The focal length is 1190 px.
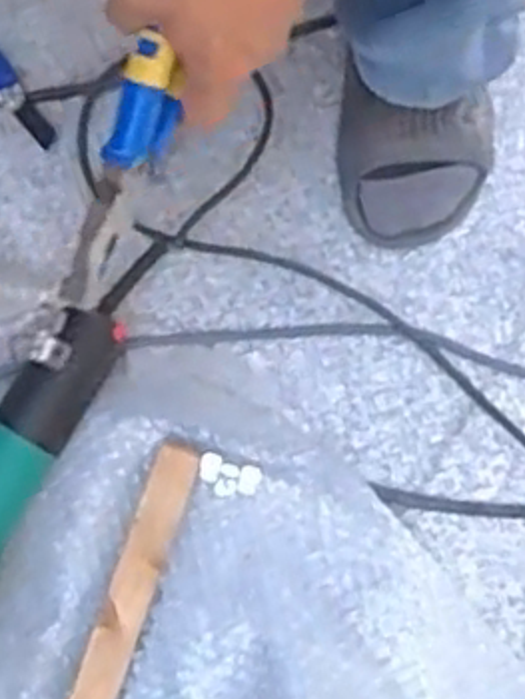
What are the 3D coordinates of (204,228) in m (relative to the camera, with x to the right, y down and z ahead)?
(-0.045, -0.094, 0.920)

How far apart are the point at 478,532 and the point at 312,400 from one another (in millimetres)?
149

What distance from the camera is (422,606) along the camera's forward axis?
87.0 centimetres

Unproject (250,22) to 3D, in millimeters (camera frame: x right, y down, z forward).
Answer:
(-5, -138, 494)

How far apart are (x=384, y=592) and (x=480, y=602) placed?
0.069 metres

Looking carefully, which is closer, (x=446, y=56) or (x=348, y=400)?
(x=446, y=56)

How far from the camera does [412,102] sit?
0.849 m

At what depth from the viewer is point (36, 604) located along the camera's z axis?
0.852m

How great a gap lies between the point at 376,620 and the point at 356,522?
6.8cm

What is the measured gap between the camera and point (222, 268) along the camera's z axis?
2.995 feet

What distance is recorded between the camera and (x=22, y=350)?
34.49 inches

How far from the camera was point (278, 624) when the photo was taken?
852 mm

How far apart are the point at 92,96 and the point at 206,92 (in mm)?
446

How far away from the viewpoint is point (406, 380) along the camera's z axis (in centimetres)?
90.6

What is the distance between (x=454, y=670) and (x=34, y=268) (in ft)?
1.391

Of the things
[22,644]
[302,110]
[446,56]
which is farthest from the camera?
[302,110]

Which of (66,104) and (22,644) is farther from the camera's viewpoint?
(66,104)

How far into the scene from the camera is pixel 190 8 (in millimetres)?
480

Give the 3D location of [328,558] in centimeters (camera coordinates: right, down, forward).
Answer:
(4.6, 14.8, 87.4)

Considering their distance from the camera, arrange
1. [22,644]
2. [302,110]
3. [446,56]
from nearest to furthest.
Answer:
[446,56] → [22,644] → [302,110]

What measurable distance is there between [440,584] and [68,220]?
0.386 metres

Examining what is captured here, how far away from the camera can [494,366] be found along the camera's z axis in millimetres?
910
